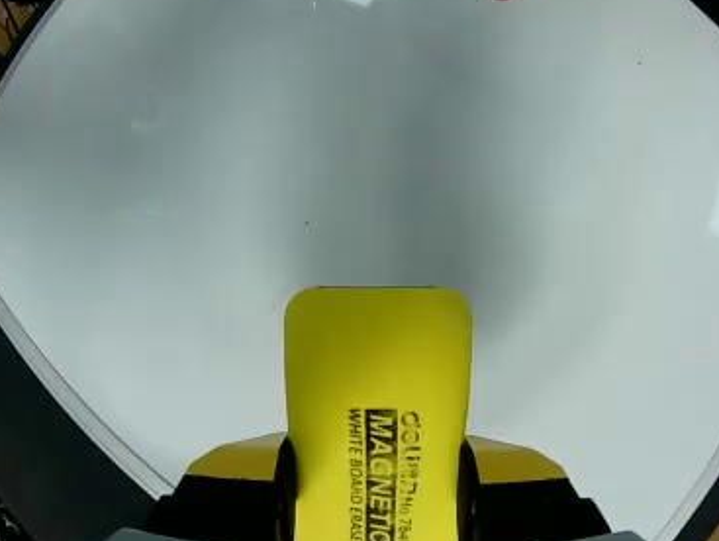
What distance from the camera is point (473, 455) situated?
0.088 meters

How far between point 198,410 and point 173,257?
0.255 feet

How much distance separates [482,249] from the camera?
17.8 cm

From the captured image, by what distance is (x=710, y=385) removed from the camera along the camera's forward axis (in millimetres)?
161

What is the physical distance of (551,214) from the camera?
17.6cm

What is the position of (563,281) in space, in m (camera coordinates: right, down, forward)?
(0.094, 0.005, 0.174)

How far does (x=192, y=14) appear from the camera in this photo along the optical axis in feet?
0.658

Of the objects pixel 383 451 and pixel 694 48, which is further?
pixel 694 48

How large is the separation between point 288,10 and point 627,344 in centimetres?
24.9

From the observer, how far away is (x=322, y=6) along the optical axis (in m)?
0.192

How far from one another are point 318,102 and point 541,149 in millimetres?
110

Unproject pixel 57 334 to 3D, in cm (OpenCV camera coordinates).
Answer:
(-18.4, 3.9, 20.1)

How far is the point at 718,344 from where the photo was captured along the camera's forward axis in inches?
6.37

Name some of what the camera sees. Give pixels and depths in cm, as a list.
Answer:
- yellow eraser (377, 410): 9.5 cm
- whiteboard (328, 136): 18.8 cm

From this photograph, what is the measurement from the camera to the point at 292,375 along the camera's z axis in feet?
0.323

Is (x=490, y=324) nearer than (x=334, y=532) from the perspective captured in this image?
No

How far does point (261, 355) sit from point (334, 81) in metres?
0.137

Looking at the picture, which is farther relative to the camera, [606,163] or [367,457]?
[606,163]
